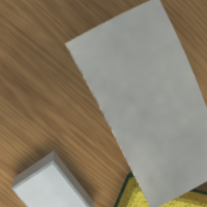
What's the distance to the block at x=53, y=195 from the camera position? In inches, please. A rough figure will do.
Approx. 7 inches.
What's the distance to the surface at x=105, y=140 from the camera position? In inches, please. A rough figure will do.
Approx. 8 inches.
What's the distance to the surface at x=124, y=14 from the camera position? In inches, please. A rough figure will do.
Approx. 5 inches.
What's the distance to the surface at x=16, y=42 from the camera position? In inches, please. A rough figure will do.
Approx. 7 inches.
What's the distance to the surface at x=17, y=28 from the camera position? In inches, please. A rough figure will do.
Approx. 7 inches.
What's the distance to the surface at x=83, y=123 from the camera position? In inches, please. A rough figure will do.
Approx. 8 inches.
